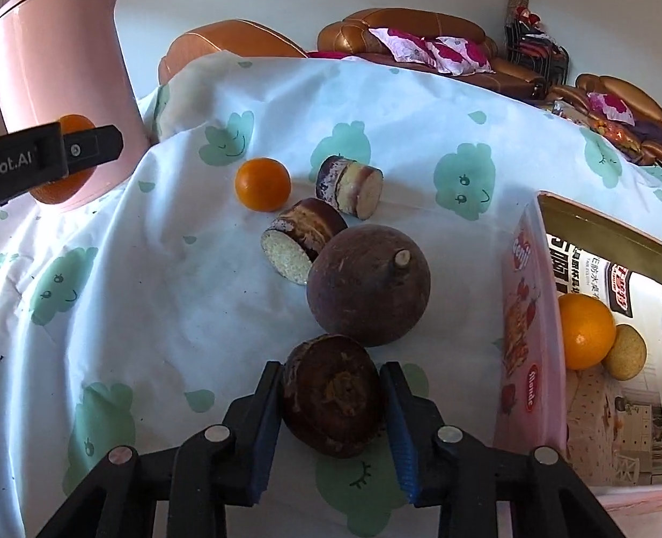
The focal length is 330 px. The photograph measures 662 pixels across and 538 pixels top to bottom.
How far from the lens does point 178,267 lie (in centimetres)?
16.9

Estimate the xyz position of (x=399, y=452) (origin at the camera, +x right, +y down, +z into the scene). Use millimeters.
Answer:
(19, 51, 80)

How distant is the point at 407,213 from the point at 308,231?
0.084m

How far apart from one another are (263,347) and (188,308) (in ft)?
0.150

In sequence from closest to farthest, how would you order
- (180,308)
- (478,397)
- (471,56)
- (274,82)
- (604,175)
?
(478,397) < (180,308) < (604,175) < (274,82) < (471,56)

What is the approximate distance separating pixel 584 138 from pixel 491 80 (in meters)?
2.638

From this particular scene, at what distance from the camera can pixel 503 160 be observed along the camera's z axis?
7.98 inches

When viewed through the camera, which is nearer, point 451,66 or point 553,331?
point 553,331

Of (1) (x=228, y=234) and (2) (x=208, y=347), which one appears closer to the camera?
(2) (x=208, y=347)

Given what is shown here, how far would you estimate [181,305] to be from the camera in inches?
5.98

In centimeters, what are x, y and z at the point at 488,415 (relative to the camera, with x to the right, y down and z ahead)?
(6.5, 5.9, 11.5)

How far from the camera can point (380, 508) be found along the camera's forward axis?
91mm

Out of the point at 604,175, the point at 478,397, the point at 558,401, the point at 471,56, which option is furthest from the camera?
the point at 471,56

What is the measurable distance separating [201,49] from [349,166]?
119.9 cm

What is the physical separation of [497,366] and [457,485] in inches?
3.46

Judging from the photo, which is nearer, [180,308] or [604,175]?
[180,308]

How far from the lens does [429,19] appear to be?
7.187ft

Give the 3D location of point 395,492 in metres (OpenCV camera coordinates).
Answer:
(0.023, 0.078, 0.095)

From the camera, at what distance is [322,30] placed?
6.745 feet

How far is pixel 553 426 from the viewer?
70mm

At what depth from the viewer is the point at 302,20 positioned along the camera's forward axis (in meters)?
1.934

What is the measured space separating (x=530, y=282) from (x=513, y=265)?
1.30 inches

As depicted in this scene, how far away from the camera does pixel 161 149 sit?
0.223 m
